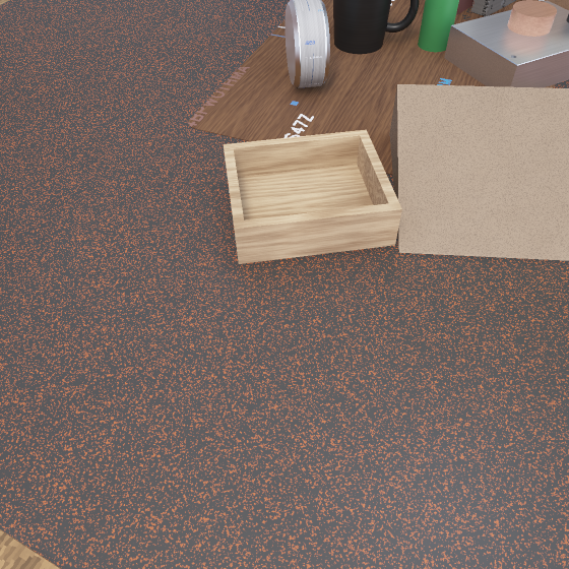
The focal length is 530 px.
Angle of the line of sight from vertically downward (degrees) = 41 degrees
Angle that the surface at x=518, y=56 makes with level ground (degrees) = 1 degree
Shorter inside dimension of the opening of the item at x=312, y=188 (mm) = 90 mm
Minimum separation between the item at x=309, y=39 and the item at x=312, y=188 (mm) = 115 mm
